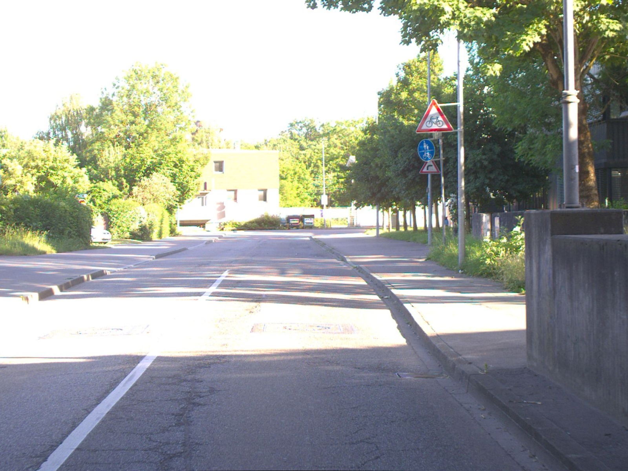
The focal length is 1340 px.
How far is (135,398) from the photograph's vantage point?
1131 centimetres

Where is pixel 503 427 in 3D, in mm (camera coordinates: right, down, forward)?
(1429, 1439, 10172)

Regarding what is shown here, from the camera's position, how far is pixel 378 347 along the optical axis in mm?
15701

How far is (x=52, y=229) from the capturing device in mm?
53530

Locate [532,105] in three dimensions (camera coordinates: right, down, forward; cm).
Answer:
(714, -422, 4402)

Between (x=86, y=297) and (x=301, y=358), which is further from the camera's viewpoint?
(x=86, y=297)

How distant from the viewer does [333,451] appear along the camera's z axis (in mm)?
9021

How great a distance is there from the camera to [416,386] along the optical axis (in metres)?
12.5

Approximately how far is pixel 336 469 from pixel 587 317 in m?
2.61

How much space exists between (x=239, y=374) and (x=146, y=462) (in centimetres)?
463

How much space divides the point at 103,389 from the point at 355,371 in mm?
2821

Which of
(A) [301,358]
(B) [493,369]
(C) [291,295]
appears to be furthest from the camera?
(C) [291,295]

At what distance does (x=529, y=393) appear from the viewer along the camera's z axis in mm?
10807

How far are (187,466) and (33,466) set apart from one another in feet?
3.13

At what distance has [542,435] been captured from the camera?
29.2 ft

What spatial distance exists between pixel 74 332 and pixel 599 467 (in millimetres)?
11474

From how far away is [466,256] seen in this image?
108ft

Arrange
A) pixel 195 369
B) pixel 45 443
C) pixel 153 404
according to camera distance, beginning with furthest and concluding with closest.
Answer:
pixel 195 369 → pixel 153 404 → pixel 45 443

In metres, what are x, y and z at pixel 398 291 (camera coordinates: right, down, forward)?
(1.61, 1.05, 25.71)

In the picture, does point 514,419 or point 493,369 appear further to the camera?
point 493,369

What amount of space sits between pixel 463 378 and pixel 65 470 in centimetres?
559

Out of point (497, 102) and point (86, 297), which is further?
point (497, 102)

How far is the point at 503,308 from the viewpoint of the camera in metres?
19.8
